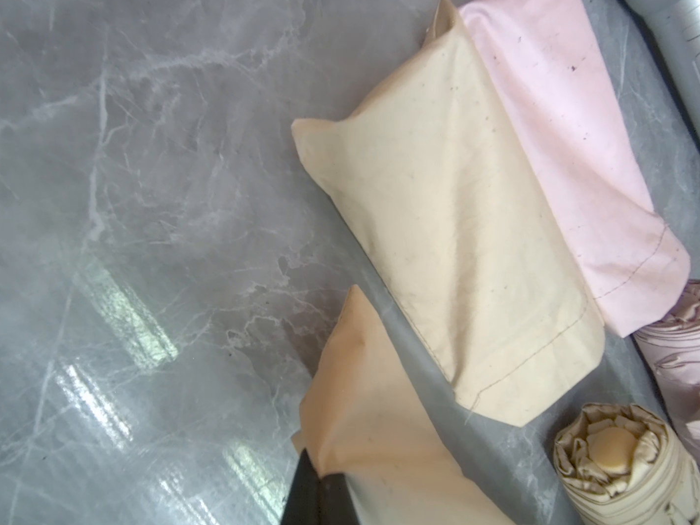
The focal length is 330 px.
Roughly how long would you say the cream fabric located at <421, 169> is, in cm?
16
Please report the distance between the lens and the cream fabric located at <421, 169>. [cm]
13
